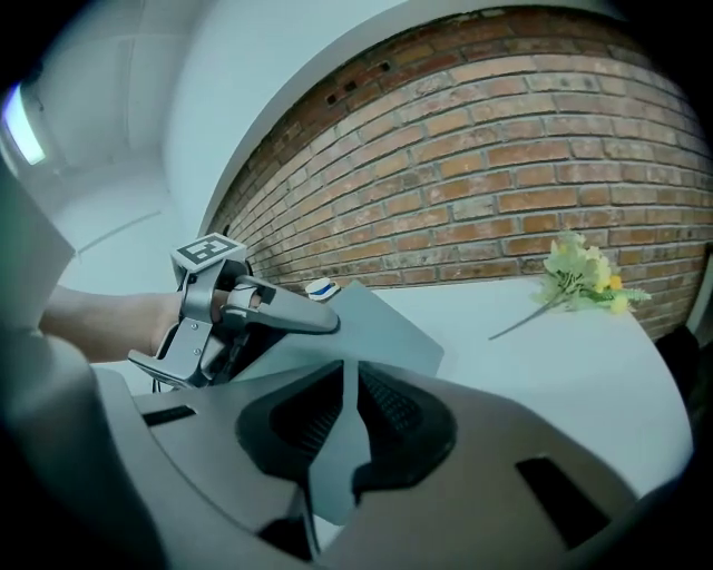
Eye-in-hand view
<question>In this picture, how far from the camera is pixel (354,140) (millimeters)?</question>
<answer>430</answer>
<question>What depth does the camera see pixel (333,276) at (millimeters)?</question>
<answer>755</answer>
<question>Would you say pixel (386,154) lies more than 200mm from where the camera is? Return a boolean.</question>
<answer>true</answer>
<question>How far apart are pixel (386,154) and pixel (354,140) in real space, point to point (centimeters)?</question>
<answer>11.3</answer>
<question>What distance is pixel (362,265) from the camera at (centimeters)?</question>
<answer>64.3</answer>
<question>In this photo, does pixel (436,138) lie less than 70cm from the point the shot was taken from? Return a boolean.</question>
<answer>true</answer>
